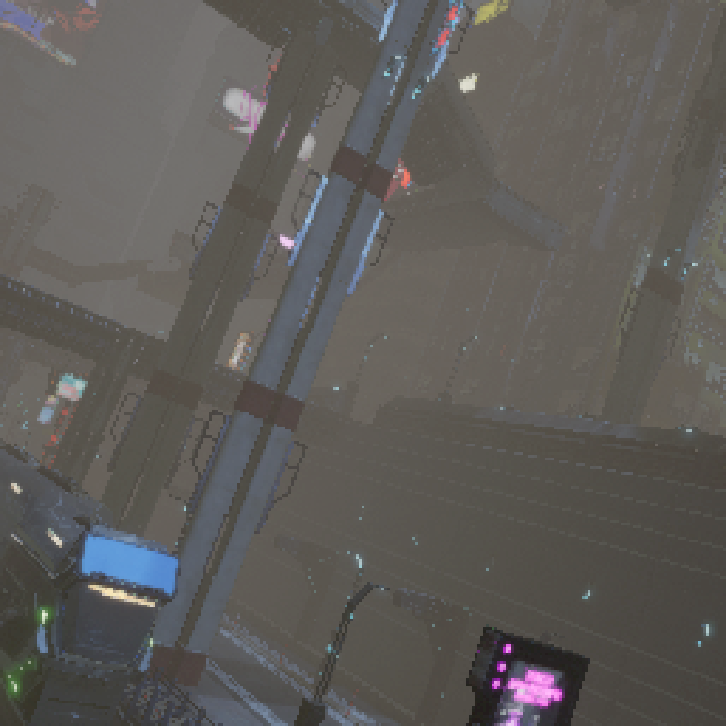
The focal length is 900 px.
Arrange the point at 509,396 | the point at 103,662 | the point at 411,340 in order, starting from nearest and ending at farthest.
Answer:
the point at 103,662
the point at 509,396
the point at 411,340

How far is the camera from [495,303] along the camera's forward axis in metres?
63.6

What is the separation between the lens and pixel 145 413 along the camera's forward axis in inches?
1598

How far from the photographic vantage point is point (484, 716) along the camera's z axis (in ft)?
50.6

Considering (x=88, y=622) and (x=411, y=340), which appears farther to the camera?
(x=411, y=340)

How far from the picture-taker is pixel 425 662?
3914 centimetres

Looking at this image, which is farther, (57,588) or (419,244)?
(419,244)

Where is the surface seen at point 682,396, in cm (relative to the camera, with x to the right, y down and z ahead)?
(2142, 227, 5748)

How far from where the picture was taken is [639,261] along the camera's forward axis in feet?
179

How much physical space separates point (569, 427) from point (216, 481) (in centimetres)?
1517

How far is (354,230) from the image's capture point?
3314 cm

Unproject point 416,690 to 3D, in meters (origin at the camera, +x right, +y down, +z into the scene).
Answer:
(2.54, 14.27, 38.87)

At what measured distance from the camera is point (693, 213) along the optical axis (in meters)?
41.6

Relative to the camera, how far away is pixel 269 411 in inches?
1280

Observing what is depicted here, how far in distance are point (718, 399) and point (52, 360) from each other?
167ft

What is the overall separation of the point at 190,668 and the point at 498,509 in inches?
566

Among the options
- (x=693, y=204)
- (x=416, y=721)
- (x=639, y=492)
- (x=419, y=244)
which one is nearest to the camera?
(x=639, y=492)

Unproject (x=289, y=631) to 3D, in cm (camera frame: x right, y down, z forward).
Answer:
(-363, 1466, 4994)

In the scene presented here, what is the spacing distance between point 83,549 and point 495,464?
68.0ft

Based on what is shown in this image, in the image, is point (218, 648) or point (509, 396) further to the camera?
point (509, 396)

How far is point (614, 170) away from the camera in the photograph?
57.8m

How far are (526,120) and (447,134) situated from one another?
22.3 m

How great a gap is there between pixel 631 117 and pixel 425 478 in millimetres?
29979
